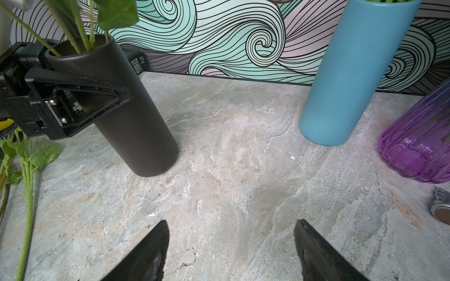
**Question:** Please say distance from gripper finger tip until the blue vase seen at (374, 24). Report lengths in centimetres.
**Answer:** 26.6 centimetres

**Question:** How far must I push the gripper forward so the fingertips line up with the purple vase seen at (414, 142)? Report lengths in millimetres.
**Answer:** 159 millimetres

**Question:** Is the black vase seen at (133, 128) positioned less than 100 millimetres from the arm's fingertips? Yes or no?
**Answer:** No

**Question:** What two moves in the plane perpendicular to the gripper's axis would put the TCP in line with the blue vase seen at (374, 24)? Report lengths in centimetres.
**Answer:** Right 17.2 centimetres, then up 11.8 centimetres

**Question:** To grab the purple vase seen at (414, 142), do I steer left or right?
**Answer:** Right

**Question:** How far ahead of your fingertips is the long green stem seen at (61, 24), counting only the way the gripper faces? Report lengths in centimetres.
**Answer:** 11.8 centimetres

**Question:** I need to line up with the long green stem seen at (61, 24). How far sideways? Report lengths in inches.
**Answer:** Left 6.4 inches

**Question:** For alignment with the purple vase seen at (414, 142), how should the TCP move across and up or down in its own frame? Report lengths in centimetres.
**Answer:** Right 29.0 centimetres, then down 2.8 centimetres

